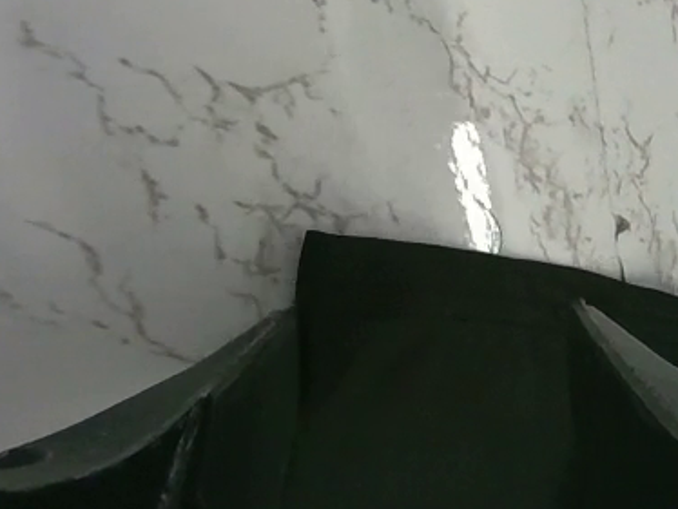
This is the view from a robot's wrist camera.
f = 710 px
If you stretched a string from point (247, 8) straight to point (513, 102), how long would it be in metres? Round it.
0.07 meters

From where the camera sits, does point (140, 203) lie nearer than point (125, 421)? True or false?
false

Is it the case that point (247, 8) lies farther from the camera than point (608, 149)? True or false?
false

Assess if point (622, 163) is at a larger distance from the camera than point (383, 334). True or false?
true

